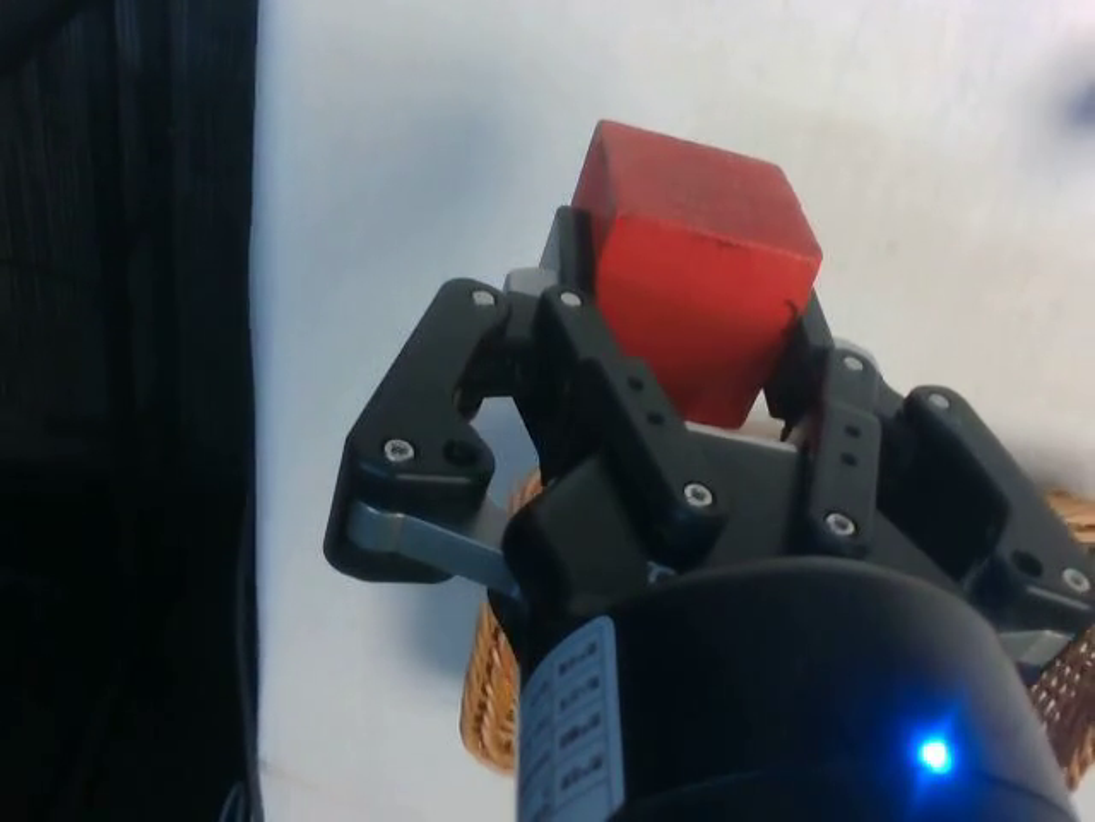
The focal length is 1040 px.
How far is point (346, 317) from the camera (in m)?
0.40
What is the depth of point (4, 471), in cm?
141.1
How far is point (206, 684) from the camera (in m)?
1.41
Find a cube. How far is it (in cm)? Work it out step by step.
Pixel: (693, 285)
Edge pixels: (594, 253), (801, 312)
Span in the image = √((801 − 594)² + (312 − 253)²) = 215 px
Real span ≈ 4.4 cm
Depth = focal length × real span ÷ span in the image = 1040 × 4.4 ÷ 215 = 21.3 cm
